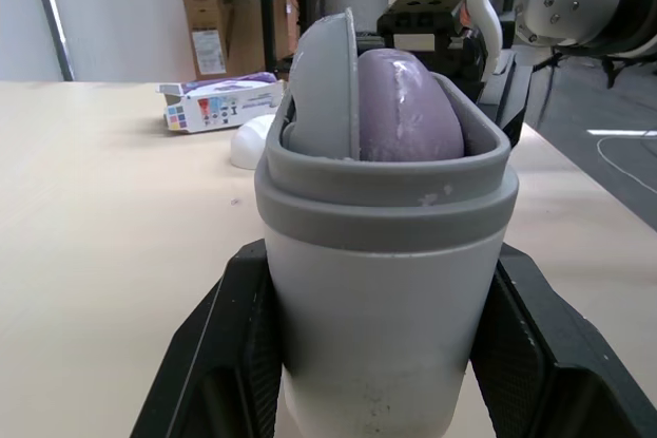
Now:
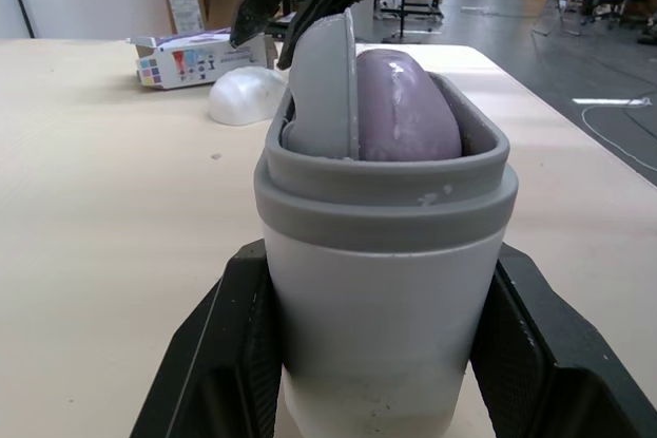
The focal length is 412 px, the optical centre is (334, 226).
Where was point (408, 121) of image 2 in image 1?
moved
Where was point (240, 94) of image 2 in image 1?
[261, 140]
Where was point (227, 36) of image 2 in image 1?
[249, 83]
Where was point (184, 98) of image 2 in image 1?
[207, 142]
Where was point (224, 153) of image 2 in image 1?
[242, 198]
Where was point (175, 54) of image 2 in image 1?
[200, 101]
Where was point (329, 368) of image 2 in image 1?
on the gripper
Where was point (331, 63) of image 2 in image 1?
moved
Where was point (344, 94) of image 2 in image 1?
moved
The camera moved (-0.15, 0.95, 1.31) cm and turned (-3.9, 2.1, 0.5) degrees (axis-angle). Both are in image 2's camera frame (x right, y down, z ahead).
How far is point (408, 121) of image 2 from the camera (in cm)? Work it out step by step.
Same point in image 1: it moved, so can't triangulate
Depth by eye ≈ 6.8 cm
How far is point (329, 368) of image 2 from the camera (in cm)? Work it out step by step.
Same point in image 1: it moves with the camera, so can't triangulate
Depth by eye ≈ 7.3 cm
